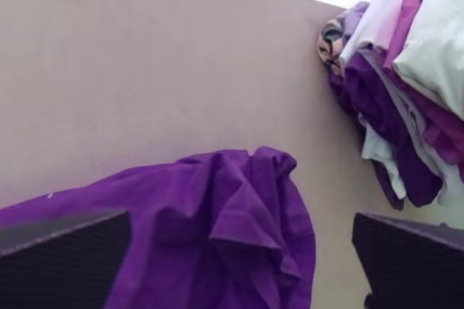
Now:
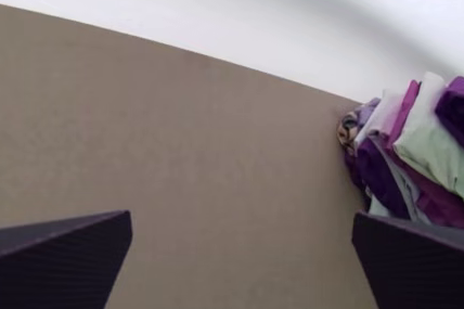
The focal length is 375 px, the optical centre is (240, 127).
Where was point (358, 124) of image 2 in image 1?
[343, 35]
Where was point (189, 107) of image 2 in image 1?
[101, 35]
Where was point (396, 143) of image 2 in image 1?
[396, 61]
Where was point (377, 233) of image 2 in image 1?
on the gripper
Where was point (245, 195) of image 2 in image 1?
[193, 146]
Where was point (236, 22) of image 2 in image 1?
out of view
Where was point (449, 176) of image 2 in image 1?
out of view
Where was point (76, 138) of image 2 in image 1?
out of view
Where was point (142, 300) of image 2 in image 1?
out of view
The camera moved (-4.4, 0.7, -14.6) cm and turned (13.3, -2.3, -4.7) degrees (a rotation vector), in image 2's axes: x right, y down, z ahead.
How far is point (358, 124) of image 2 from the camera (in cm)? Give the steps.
In image 1: (343, 35)
Lens distortion: too large to triangulate
Depth ≈ 65.3 cm
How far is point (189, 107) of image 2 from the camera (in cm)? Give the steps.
In image 1: (101, 35)
Lens distortion: too large to triangulate
Depth ≈ 48.0 cm
